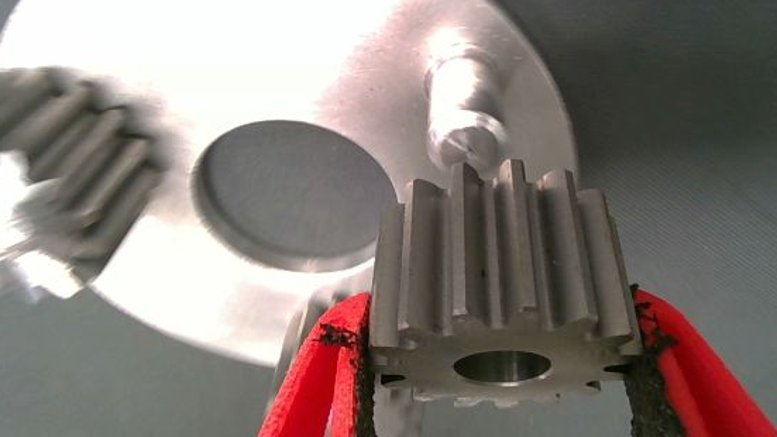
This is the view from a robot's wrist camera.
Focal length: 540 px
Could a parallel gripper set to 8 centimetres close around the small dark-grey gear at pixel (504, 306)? yes
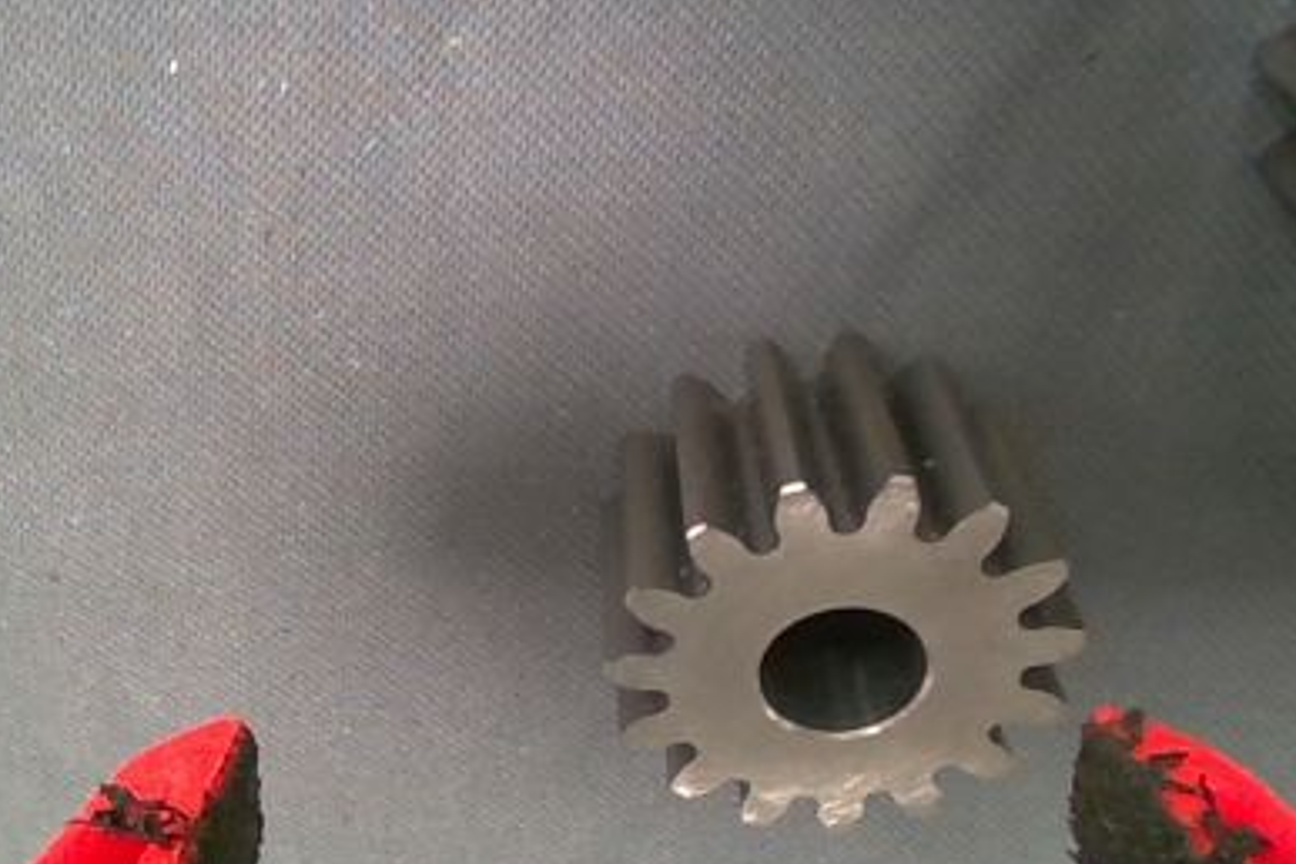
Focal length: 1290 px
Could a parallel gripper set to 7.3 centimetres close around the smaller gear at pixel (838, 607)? yes
